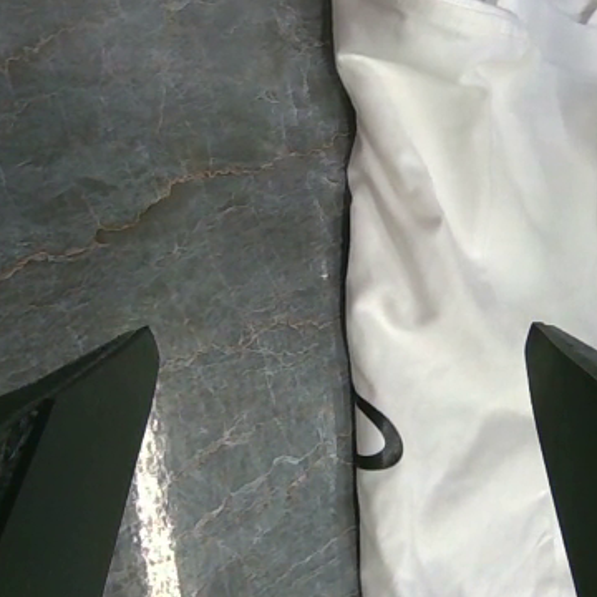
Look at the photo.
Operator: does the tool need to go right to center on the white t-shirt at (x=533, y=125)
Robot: Yes.
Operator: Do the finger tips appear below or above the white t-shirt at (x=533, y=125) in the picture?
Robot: Below.
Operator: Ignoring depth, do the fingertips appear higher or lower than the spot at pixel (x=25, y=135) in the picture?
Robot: Lower.
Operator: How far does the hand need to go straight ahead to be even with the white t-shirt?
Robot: About 17.5 cm.
